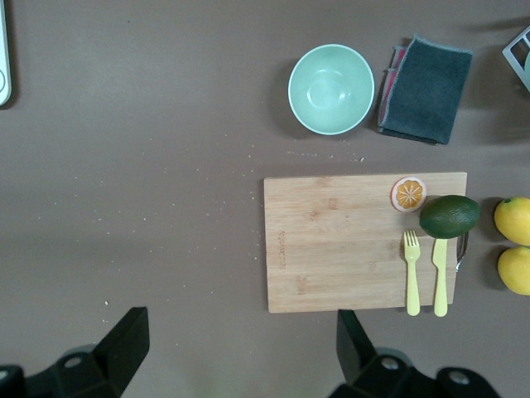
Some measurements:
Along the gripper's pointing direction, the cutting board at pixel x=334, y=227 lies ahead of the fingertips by 14.2 inches.
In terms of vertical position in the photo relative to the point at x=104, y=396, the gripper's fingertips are further up.
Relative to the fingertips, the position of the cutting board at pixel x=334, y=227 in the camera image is higher.
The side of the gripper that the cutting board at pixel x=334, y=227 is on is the right.
